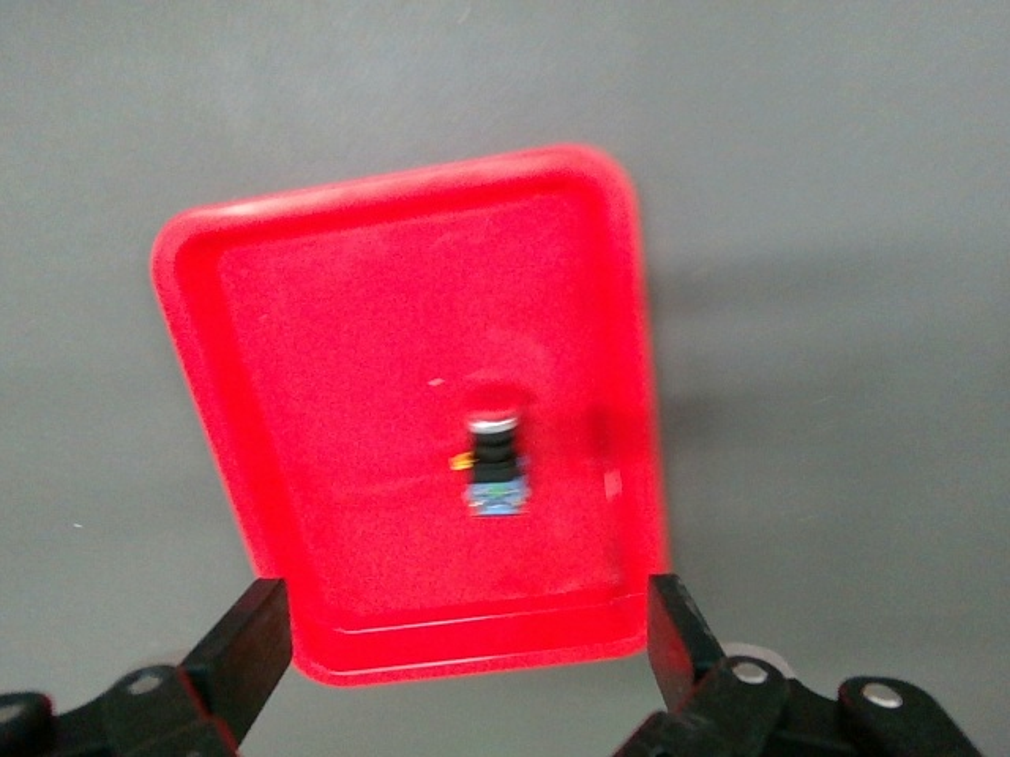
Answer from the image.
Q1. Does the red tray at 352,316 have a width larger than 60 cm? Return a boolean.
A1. false

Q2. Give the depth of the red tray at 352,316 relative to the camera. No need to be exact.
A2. approx. 0.37 m

